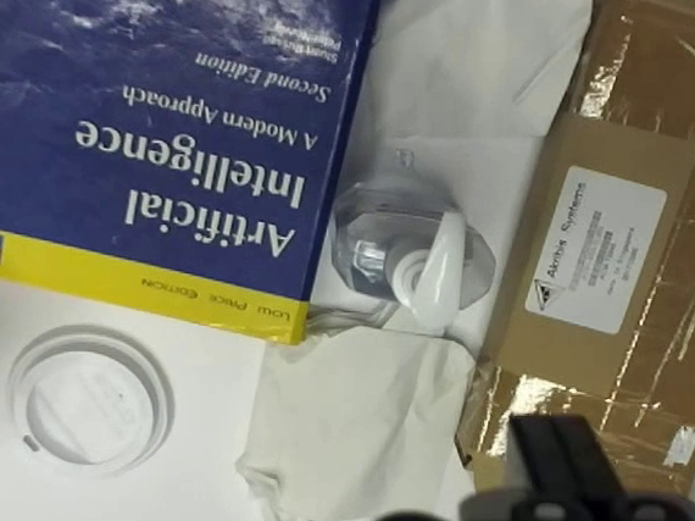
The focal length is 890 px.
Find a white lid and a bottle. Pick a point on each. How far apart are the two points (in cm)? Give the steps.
White lid: at (85, 394), depth ≈ 49.7 cm
Bottle: at (410, 256), depth ≈ 36.5 cm
Gap in the image plane ≈ 18.6 cm
Depth gap = 49.7 - 36.5 = 13.2 cm
Distance = sqrt(gap in the image plane^2 + depth gap^2) = sqrt(18.6^2 + 13.2^2) = 22.8 cm
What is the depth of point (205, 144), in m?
0.43
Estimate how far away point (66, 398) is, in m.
0.50
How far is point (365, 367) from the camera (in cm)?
51.1
